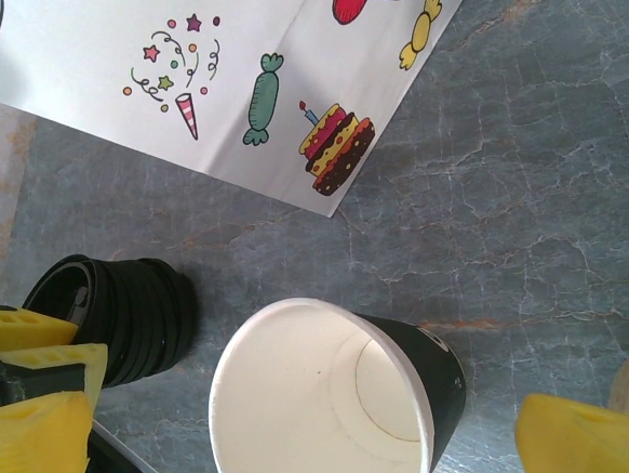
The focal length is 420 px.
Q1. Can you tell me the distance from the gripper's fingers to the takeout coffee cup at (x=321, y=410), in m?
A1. 0.125

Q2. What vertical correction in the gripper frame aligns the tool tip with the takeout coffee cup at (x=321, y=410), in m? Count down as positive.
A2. 0.090

